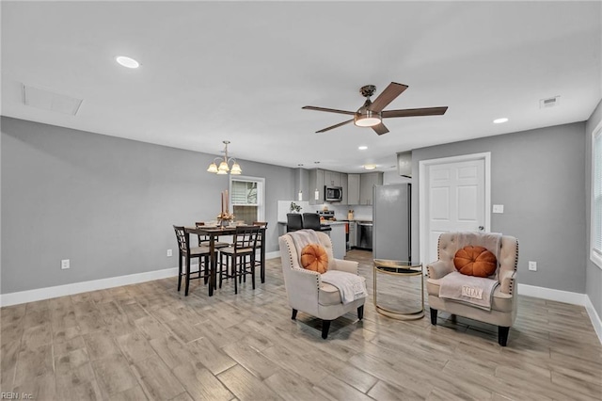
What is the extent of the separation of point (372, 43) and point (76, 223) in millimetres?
4514

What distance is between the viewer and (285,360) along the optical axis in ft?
7.13

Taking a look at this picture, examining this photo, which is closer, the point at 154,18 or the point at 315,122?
the point at 154,18

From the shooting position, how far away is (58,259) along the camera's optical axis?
370cm

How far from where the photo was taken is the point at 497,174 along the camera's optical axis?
13.2 ft

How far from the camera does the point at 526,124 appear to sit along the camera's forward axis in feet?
11.6

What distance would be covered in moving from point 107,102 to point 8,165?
1842 mm

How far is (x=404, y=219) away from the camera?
514cm

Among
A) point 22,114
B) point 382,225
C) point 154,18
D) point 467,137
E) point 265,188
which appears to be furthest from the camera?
point 265,188

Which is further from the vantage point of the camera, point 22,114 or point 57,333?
point 22,114

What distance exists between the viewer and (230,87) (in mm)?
2463

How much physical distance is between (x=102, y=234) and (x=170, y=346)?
2663 mm

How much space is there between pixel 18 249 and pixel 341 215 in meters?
7.22

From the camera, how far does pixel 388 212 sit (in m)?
5.34

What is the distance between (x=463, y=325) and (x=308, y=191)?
5.12 meters

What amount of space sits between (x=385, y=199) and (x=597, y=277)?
121 inches

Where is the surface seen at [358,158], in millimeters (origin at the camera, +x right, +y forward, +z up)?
(1287, 5875, 931)

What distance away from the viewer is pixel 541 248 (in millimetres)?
3688

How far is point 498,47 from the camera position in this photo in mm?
1839

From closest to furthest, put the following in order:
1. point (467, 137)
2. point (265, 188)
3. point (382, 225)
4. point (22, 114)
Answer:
point (22, 114) → point (467, 137) → point (382, 225) → point (265, 188)

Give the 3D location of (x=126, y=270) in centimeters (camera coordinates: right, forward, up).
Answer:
(-283, 428, -114)

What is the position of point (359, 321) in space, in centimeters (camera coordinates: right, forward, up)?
(64, 290, -133)

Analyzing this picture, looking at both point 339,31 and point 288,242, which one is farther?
point 288,242
